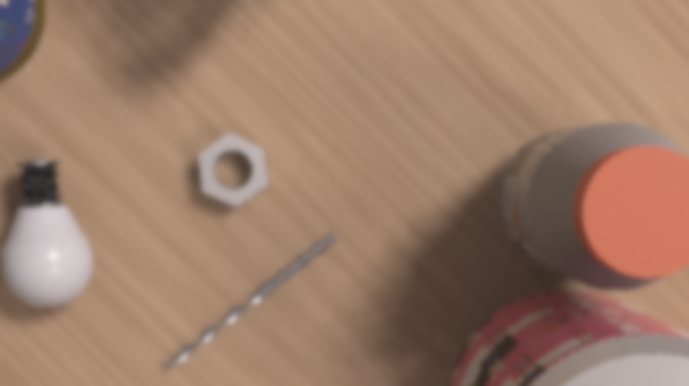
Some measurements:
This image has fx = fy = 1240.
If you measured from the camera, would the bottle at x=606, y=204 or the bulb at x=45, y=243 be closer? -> bottle
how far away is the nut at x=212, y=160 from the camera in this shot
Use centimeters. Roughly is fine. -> 37
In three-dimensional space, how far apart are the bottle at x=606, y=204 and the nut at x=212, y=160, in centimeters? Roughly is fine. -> 14
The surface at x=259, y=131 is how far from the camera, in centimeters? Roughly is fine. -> 38
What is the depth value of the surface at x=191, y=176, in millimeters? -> 384
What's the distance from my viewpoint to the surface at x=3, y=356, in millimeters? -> 385
